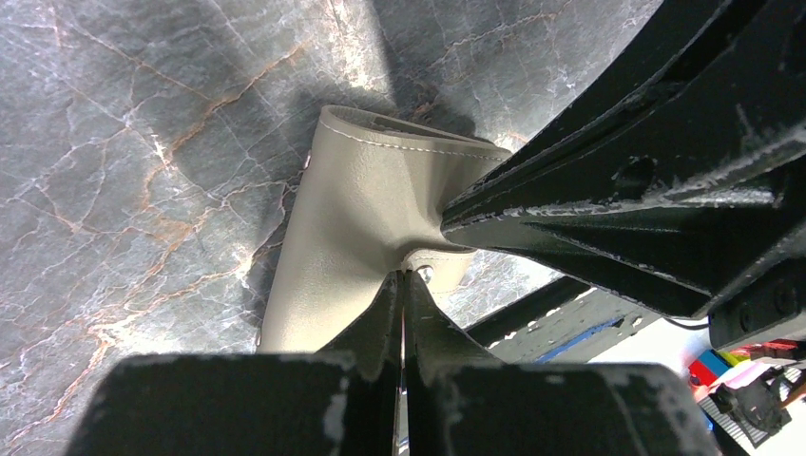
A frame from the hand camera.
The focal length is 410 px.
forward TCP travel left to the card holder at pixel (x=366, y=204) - 7 millimetres
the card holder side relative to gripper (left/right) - left
